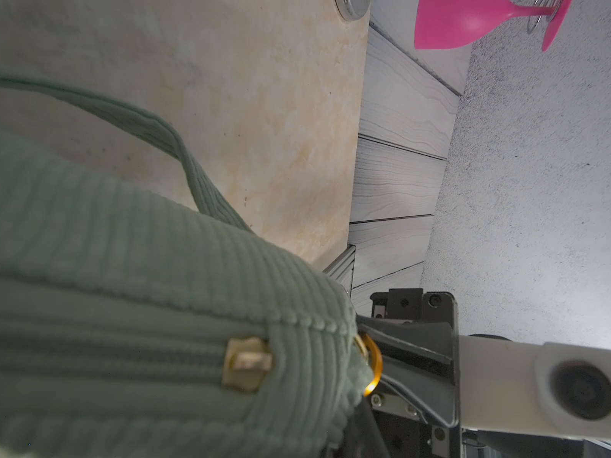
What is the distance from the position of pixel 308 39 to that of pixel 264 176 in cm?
19.1

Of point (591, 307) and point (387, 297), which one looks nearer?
point (387, 297)

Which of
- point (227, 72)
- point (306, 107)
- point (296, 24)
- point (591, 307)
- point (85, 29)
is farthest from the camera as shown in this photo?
point (591, 307)

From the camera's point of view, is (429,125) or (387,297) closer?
(387,297)

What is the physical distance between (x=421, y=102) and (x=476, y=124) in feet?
0.452

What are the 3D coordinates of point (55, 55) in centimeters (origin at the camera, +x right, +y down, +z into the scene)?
(-14.4, -9.4, 16.8)

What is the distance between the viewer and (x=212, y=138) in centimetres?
27.2

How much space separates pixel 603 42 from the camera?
455mm

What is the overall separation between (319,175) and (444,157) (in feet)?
1.283

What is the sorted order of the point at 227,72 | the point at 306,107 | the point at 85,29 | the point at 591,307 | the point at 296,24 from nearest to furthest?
the point at 85,29 → the point at 227,72 → the point at 296,24 → the point at 306,107 → the point at 591,307

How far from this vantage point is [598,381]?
9.5 centimetres

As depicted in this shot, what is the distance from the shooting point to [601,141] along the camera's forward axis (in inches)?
18.66

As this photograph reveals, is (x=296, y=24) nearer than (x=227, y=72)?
No

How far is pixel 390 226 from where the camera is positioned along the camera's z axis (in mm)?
712

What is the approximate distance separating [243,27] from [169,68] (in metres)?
0.099

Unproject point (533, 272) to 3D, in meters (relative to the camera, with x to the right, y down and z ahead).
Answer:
(0.556, 0.099, 0.576)

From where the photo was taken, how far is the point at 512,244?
597 millimetres

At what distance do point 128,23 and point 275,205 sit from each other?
0.759ft

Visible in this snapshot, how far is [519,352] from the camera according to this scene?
0.400 feet

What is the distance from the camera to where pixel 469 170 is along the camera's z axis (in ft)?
2.027

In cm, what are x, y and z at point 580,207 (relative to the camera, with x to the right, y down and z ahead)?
(59.1, -4.5, 50.5)

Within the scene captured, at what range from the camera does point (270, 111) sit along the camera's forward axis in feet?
1.103

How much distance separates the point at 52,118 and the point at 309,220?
0.360 m
